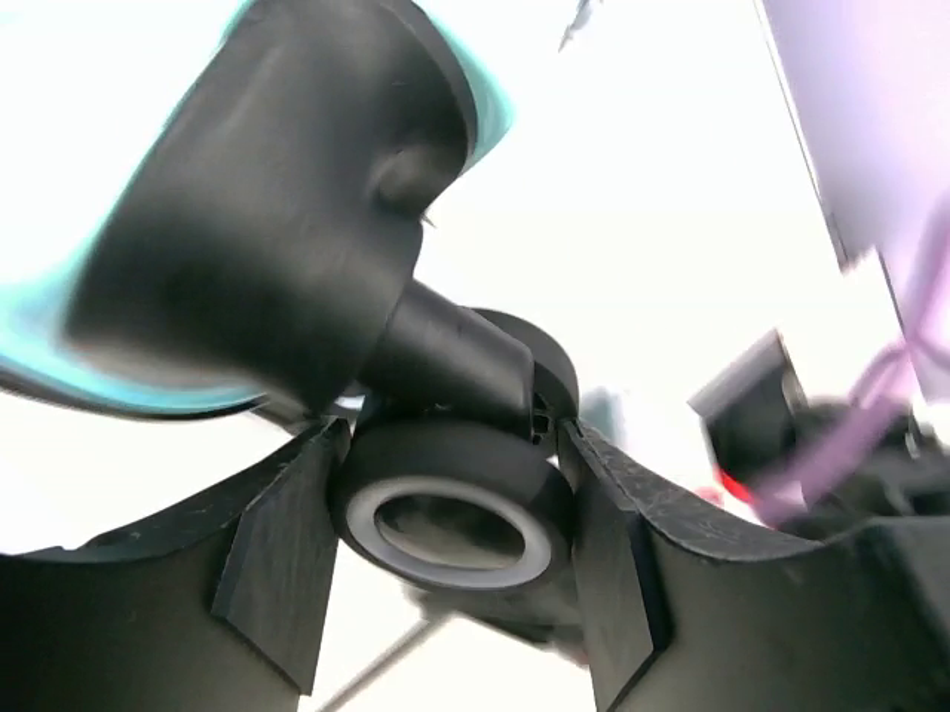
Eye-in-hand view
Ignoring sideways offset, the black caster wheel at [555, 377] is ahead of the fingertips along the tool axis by 0.3 inches.
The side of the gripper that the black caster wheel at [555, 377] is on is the right.
